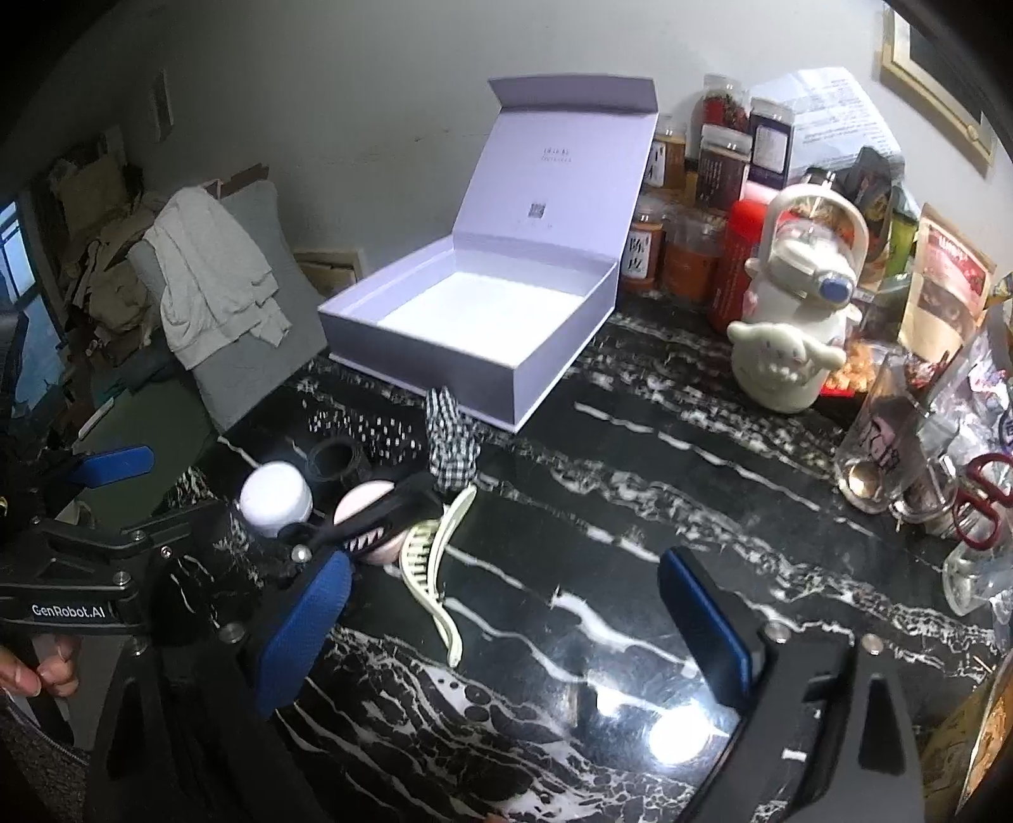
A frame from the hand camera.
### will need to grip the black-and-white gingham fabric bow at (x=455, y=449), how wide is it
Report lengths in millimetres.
32 mm

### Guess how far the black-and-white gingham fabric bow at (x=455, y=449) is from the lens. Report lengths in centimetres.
24.7 cm

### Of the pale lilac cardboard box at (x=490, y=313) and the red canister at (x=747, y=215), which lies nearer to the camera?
the red canister

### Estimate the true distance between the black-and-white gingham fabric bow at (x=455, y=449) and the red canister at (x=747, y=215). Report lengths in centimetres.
35.4 cm

